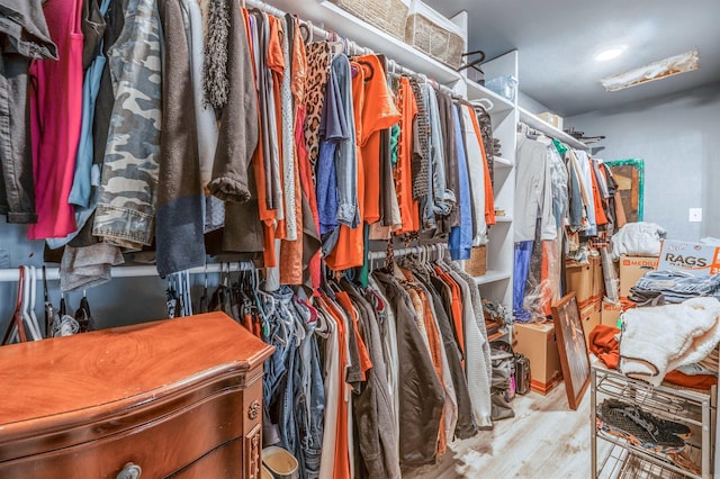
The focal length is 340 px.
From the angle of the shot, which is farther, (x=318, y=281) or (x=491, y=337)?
(x=491, y=337)

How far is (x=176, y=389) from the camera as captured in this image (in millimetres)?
558

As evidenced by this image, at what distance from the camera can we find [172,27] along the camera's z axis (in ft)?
2.60

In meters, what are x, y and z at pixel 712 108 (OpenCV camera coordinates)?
(3.36, -1.25, 3.21)

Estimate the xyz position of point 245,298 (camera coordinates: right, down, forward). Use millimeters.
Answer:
(-393, 203, 1157)

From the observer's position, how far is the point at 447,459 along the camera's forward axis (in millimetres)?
1671

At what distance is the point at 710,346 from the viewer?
1098 mm

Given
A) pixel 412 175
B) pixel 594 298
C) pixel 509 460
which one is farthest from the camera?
pixel 594 298

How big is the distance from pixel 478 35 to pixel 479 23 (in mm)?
160

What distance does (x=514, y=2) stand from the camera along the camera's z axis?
1.97 m

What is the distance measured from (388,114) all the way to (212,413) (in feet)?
3.32

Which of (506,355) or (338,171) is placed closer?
(338,171)

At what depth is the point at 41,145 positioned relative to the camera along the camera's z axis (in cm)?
80

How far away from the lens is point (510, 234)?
2348 millimetres

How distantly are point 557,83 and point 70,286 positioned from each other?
3.76m

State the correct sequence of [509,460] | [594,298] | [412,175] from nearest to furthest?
[412,175] < [509,460] < [594,298]

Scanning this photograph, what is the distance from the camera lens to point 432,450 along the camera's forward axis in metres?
1.36

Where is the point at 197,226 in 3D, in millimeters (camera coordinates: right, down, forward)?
(-383, -30, 793)

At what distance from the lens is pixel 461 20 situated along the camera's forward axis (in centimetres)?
196

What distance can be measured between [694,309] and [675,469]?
566 millimetres

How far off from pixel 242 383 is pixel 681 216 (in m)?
4.52

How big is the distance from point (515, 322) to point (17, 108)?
2.74 metres

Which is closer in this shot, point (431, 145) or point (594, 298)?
point (431, 145)
